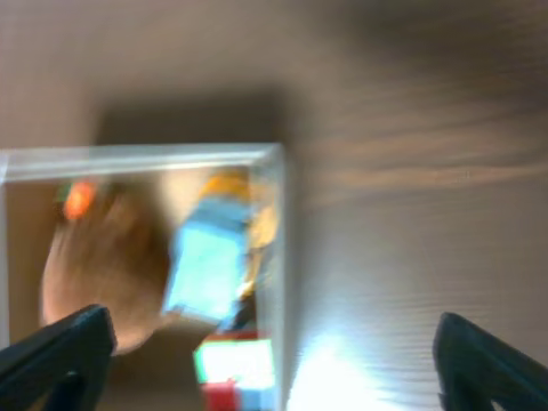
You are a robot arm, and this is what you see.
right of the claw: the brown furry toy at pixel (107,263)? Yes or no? no
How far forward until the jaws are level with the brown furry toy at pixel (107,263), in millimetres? It's 145mm.
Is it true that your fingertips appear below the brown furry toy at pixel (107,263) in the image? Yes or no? Yes.
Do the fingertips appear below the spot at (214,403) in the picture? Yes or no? No.
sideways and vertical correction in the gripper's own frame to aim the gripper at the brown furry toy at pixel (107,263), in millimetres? It's 113mm to the left and 74mm down in the gripper's frame.
